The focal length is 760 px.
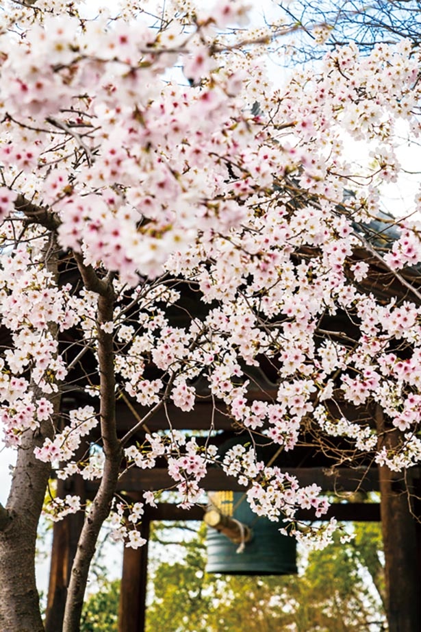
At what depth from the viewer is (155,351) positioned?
11.2 feet

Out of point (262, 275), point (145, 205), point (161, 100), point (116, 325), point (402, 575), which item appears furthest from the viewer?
point (402, 575)

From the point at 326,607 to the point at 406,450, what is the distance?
854 centimetres

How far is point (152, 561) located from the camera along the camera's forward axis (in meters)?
12.6

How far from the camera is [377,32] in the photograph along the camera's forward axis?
4152 millimetres

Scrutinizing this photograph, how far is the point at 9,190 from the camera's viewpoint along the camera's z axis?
1.75 meters

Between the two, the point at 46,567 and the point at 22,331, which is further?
the point at 46,567

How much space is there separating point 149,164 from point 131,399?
3941mm

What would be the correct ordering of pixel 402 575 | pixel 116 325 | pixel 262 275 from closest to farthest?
1. pixel 262 275
2. pixel 116 325
3. pixel 402 575

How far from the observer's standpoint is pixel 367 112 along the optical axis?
10.0 ft

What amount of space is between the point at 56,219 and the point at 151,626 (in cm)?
1102

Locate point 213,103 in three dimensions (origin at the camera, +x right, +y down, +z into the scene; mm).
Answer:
(5, -427, 1531)

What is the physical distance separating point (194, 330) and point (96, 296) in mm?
471

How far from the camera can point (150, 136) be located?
1.53 metres

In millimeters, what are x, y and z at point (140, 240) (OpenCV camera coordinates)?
(-129, -138, 1406)

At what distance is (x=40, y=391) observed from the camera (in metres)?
3.60

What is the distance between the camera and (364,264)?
3.19 meters

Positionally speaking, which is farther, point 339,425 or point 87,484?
point 87,484

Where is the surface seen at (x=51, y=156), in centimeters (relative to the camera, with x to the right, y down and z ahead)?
(-69, -69, 329)

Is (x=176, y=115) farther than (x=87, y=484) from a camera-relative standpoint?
No

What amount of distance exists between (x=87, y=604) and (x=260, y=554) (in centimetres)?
761

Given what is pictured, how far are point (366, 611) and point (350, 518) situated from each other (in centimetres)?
594

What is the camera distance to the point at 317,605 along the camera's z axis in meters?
11.4
